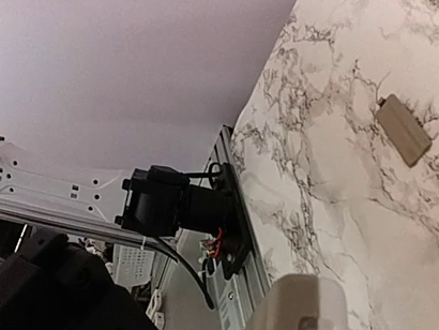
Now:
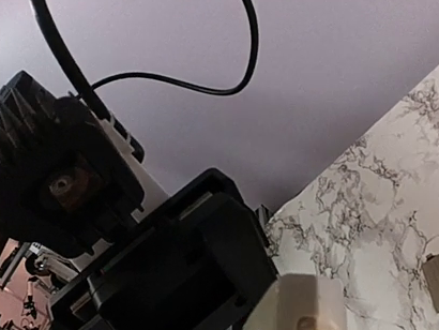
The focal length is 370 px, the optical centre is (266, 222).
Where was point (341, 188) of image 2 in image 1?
[283, 72]
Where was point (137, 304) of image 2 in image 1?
moved
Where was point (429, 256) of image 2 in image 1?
[381, 101]
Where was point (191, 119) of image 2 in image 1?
[113, 71]
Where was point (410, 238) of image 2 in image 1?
[359, 91]
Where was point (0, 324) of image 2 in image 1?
out of view
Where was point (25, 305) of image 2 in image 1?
hidden
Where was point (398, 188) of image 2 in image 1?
[334, 44]
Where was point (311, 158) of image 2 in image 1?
[251, 57]
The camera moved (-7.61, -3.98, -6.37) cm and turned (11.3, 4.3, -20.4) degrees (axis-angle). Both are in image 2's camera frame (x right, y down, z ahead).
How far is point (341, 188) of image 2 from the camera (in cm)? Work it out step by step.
Match in image 1: (283, 72)
Lens distortion: too large to triangulate
Depth by eye ≈ 56.1 cm
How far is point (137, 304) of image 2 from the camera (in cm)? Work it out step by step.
Match in image 1: it moved, so can't triangulate
Depth by eye ≈ 14.0 cm
